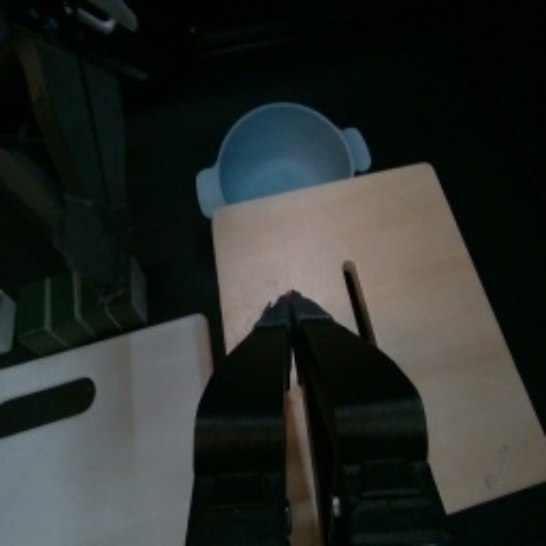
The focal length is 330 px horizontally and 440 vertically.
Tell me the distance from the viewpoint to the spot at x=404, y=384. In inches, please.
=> 3.0 inches.
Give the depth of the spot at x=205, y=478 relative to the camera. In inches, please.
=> 2.8 inches.
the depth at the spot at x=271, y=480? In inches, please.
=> 2.8 inches.
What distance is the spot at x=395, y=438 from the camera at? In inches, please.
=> 2.8 inches.
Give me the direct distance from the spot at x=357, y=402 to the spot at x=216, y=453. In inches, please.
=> 1.3 inches.
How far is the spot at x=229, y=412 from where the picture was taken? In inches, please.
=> 2.9 inches.
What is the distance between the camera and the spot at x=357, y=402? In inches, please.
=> 2.9 inches.
